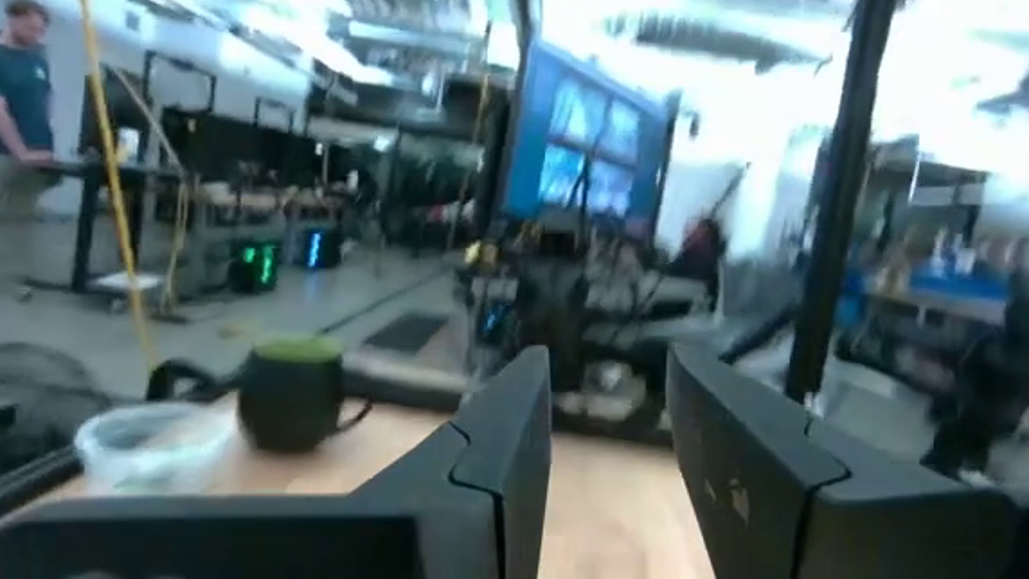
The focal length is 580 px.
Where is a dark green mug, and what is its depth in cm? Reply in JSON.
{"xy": [290, 392], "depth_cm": 55.5}
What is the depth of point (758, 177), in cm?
382.6
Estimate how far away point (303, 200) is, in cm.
471.1
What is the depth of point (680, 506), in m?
0.616
